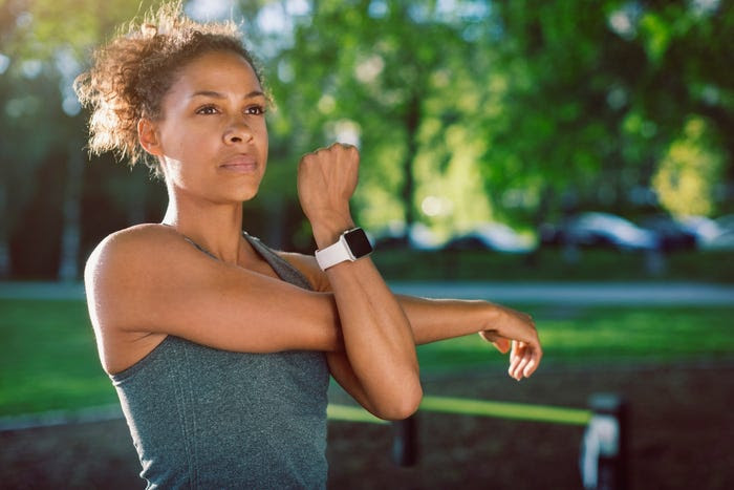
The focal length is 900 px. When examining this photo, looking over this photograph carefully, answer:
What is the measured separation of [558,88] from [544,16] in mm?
1029

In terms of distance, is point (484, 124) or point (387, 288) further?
point (484, 124)

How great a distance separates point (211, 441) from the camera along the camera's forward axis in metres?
1.69

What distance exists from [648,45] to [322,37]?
323cm

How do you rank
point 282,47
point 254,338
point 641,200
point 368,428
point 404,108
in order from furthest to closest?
point 641,200, point 404,108, point 282,47, point 368,428, point 254,338

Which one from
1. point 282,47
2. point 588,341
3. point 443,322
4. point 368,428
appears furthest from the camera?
point 588,341

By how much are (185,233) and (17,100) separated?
25134 millimetres

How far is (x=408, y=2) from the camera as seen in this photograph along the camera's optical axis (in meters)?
9.45

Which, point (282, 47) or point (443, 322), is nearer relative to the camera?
point (443, 322)

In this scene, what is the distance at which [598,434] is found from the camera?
192 inches

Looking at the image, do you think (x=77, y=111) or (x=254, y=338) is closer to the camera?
(x=254, y=338)

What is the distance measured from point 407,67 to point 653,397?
9.74 m

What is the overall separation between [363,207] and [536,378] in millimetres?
22583

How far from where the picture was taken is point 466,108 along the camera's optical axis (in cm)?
1414

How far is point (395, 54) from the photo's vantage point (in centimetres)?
1292

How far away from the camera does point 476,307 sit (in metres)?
2.11

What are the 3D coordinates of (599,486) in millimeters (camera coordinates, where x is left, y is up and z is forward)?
(-1265, -1313, 4875)

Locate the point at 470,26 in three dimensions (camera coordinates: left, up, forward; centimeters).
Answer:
(-106, 223, 917)

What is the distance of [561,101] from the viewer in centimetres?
804

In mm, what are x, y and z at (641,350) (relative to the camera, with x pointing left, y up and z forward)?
(-3670, -1418, 11984)

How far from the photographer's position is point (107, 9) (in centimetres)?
800

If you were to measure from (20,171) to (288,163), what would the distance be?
8698 mm

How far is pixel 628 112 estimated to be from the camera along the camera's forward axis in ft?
27.1
